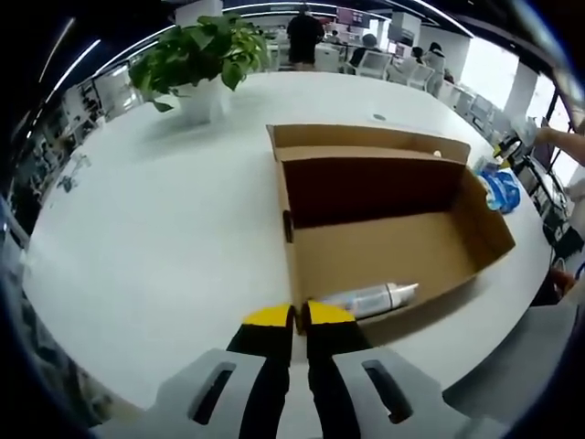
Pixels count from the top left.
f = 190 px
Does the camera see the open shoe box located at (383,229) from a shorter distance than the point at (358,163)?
no
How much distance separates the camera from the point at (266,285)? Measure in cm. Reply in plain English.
The depth of the point at (266,285) is 20.1 cm.
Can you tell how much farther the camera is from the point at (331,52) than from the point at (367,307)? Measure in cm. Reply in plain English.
Subtracting the depth of the point at (367,307) from that of the point at (331,52) gives 189.0 cm.
